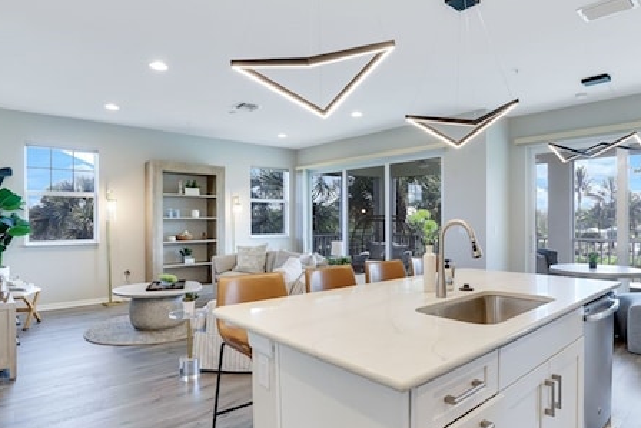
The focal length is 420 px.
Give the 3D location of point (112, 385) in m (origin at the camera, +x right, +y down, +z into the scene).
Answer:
(-1.61, 1.36, 3.50)

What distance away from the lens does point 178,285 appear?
211 inches

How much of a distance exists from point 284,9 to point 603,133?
14.3 ft

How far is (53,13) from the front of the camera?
11.0 feet

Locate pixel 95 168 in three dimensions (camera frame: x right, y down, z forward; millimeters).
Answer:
(-3467, -705, 7056)

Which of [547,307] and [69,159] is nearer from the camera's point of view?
[547,307]

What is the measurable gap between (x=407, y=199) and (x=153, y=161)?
13.8ft

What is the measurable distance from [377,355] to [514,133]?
18.7ft

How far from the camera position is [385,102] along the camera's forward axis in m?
5.47

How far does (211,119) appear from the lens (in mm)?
6658

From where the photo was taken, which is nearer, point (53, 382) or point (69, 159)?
point (53, 382)

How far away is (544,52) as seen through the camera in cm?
363

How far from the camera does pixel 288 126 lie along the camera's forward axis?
7.06m

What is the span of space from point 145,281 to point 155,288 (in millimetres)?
2266

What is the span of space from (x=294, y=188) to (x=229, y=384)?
19.9 ft

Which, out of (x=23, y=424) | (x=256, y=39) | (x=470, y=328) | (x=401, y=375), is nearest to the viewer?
(x=401, y=375)

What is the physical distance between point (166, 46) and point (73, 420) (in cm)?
298

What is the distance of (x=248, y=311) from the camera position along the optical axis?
1.91 metres

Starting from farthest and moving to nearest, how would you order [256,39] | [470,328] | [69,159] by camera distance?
1. [69,159]
2. [256,39]
3. [470,328]

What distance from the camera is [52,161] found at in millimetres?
6775

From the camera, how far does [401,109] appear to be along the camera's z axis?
5810 mm

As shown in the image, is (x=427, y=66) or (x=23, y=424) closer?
(x=23, y=424)

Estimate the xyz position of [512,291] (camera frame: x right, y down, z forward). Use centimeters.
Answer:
(111, 44, 228)
